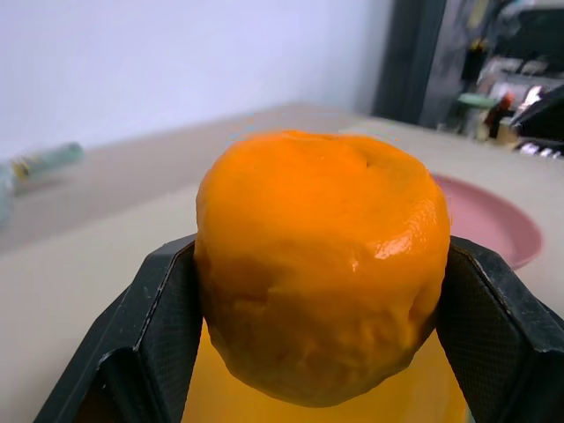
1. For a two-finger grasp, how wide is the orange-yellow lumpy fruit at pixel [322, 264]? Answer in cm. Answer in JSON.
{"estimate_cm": 5.4}
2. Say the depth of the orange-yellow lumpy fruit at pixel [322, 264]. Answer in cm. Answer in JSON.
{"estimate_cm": 6.2}
